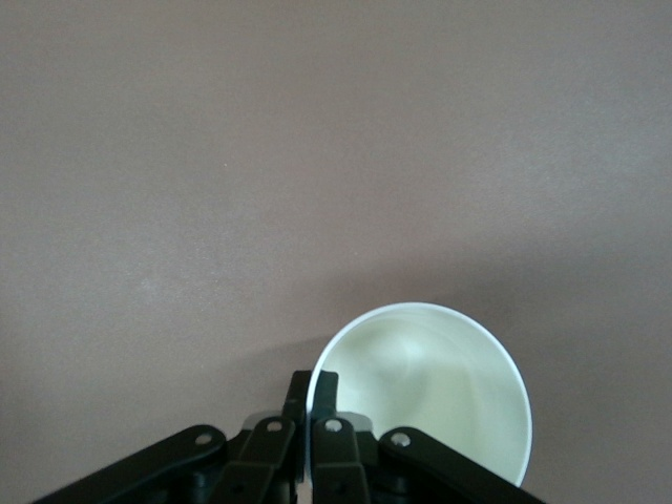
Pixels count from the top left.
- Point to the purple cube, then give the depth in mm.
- I can't spot any purple cube.
